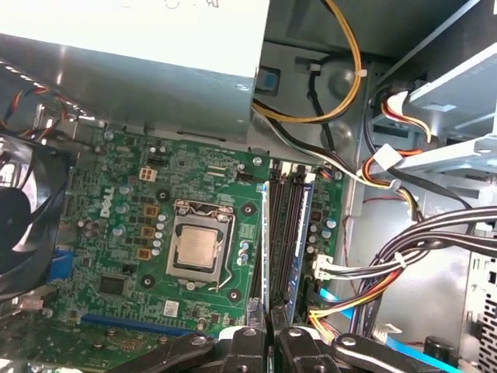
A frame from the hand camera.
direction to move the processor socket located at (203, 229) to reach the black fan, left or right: left
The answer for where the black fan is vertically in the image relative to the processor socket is up.
